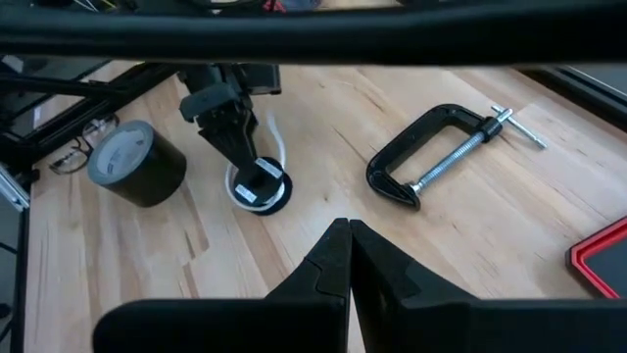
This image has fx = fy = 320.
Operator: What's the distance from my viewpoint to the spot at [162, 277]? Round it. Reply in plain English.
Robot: Along the camera's viewing axis, the spot at [162, 277] is 40 cm out.
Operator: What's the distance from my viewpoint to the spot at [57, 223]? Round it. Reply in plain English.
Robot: Along the camera's viewing axis, the spot at [57, 223] is 50 cm out.
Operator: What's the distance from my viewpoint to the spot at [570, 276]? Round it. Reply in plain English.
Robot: Along the camera's viewing axis, the spot at [570, 276] is 28 cm out.
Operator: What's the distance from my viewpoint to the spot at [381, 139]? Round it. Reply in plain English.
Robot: Along the camera's viewing axis, the spot at [381, 139] is 41 cm out.
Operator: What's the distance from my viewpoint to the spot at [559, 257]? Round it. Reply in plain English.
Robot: Along the camera's viewing axis, the spot at [559, 257] is 29 cm out.
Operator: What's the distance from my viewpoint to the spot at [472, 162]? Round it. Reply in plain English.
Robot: Along the camera's viewing axis, the spot at [472, 162] is 36 cm out.
